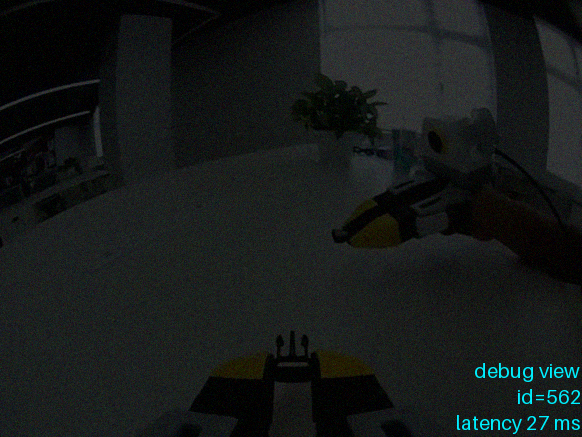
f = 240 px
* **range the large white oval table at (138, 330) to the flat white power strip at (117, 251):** 18.6 cm
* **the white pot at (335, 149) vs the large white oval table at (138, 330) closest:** the large white oval table
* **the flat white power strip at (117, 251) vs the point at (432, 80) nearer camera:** the flat white power strip at (117, 251)
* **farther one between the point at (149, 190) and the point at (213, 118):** the point at (213, 118)
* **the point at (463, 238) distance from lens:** 29.7 cm
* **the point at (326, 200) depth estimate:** 45.1 cm
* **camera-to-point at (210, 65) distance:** 261.1 cm
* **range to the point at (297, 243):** 29.2 cm
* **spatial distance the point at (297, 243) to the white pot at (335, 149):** 66.3 cm
